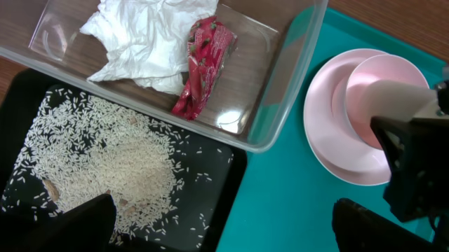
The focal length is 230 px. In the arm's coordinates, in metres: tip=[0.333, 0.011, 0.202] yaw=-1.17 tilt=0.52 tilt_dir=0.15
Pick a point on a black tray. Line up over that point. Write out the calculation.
Black tray: pixel (206, 196)
Spot straight below the gripper: (202, 158)
Gap right in the image ≈ 0.005 m
Gap up in the image ≈ -0.050 m
Image right, in the arm's axes = (cos(yaw), sin(yaw)) = (cos(-1.17), sin(-1.17)) = (0.390, -0.921)
Image up, in the arm's axes = (-sin(yaw), cos(yaw)) = (0.921, 0.390)
Move = gap right × image right + gap up × image up = 0.005 × (0.390, -0.921) + (-0.050) × (0.921, 0.390) = (-0.044, -0.024) m
New position = tip + move = (0.333, 0.011) + (-0.044, -0.024) = (0.289, -0.013) m
Length of the move = √((-0.044)² + (-0.024)²) = 0.050 m
Lined up before the move (within 0.02 m)? 0.050 ≥ 0.02, so no
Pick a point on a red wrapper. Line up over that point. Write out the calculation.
Red wrapper: pixel (212, 39)
Spot straight below the gripper: (202, 158)
Gap right in the image ≈ 0.008 m
Gap up in the image ≈ 0.142 m
Image right, in the arm's axes = (cos(yaw), sin(yaw)) = (cos(-1.17), sin(-1.17)) = (0.390, -0.921)
Image up, in the arm's axes = (-sin(yaw), cos(yaw)) = (0.921, 0.390)
Move = gap right × image right + gap up × image up = 0.008 × (0.390, -0.921) + 0.142 × (0.921, 0.390) = (0.134, 0.048) m
New position = tip + move = (0.333, 0.011) + (0.134, 0.048) = (0.467, 0.059) m
Length of the move = √(0.134² + 0.048²) = 0.142 m
Lined up before the move (within 0.02 m)? 0.142 ≥ 0.02, so no
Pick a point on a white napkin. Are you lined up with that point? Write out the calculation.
White napkin: pixel (141, 27)
Spot straight below the gripper: (202, 158)
Gap right in the image ≈ -0.074 m
Gap up in the image ≈ 0.154 m
Image right, in the arm's axes = (cos(yaw), sin(yaw)) = (cos(-1.17), sin(-1.17)) = (0.390, -0.921)
Image up, in the arm's axes = (-sin(yaw), cos(yaw)) = (0.921, 0.390)
Move = gap right × image right + gap up × image up = -0.074 × (0.390, -0.921) + 0.154 × (0.921, 0.390) = (0.113, 0.128) m
New position = tip + move = (0.333, 0.011) + (0.113, 0.128) = (0.446, 0.139) m
Length of the move = √(0.113² + 0.128²) = 0.171 m
Lined up (within 0.02 m)? 0.171 ≥ 0.02, so no
